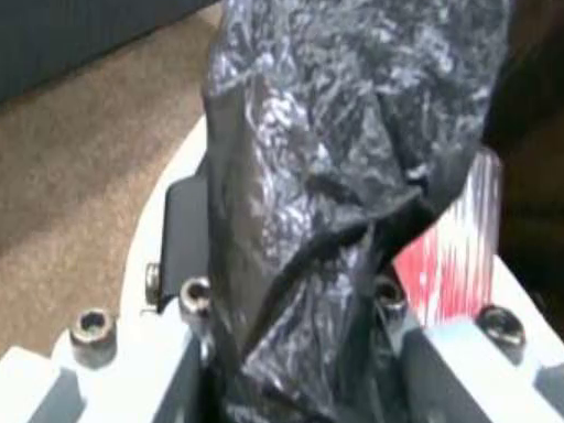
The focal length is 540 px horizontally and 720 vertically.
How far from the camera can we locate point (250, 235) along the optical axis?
0.082m

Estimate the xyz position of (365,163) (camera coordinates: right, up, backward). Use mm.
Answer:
(12, 5, -82)

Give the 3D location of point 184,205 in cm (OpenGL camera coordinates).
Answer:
(-2.1, 0.1, -11.5)

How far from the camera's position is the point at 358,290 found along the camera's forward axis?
84 millimetres

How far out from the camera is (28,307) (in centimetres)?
48.6

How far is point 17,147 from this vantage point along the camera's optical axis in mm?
556

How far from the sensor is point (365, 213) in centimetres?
8.1

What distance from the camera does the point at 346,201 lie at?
0.263ft

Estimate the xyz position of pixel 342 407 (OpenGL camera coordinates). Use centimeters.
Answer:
(0.9, -2.2, -8.5)

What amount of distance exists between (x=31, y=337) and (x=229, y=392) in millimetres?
452

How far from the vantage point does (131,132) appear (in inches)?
25.10

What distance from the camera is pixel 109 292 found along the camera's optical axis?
529 millimetres

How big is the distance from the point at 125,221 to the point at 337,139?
52.6 centimetres

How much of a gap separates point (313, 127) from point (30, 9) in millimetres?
312

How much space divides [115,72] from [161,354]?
24.95 inches

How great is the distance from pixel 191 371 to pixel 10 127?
0.559 m

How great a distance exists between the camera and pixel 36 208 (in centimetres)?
53.4
